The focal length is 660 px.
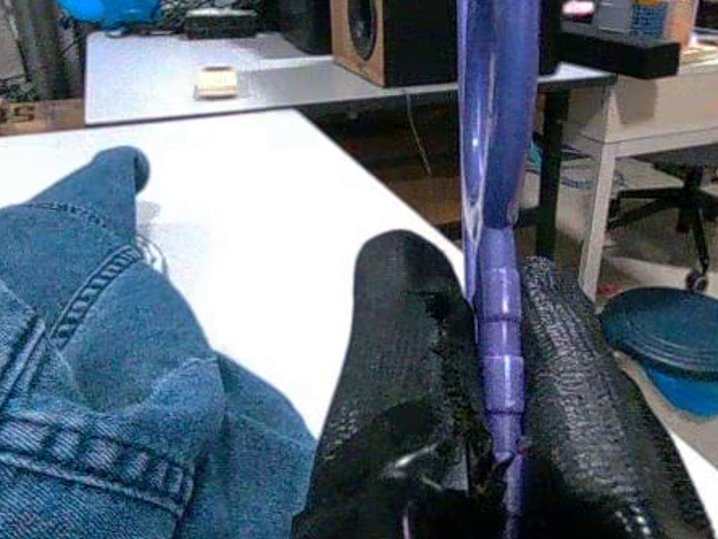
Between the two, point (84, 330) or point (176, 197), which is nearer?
point (84, 330)

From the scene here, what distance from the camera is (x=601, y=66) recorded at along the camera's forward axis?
885 mm

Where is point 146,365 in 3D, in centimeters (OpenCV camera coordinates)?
(-7.6, 3.4, 24.7)

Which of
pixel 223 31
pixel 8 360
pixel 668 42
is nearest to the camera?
pixel 8 360

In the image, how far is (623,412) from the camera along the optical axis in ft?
0.20

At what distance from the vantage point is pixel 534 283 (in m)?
0.08

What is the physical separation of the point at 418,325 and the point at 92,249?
0.897 feet

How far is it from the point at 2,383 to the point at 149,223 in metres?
0.31

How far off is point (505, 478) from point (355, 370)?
1.8 centimetres

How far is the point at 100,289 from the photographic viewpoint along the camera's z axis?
28.4 centimetres

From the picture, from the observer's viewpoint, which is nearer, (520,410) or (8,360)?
(520,410)

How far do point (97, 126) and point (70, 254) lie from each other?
0.45 m

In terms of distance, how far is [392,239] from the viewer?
0.09 metres

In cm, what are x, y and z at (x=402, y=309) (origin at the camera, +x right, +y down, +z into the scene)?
(0.5, 0.4, 7.2)

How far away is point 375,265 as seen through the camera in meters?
0.08

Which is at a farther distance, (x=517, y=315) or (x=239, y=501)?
(x=239, y=501)

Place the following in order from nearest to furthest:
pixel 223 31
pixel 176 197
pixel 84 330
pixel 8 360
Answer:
pixel 8 360, pixel 84 330, pixel 176 197, pixel 223 31

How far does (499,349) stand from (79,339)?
8.73 inches

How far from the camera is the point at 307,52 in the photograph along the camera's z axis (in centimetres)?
101.4

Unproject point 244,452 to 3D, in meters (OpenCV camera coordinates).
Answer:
(-0.036, 0.059, 0.220)

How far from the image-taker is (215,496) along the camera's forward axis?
0.631ft

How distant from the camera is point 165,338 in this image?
258 millimetres

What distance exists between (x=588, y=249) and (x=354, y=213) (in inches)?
25.37
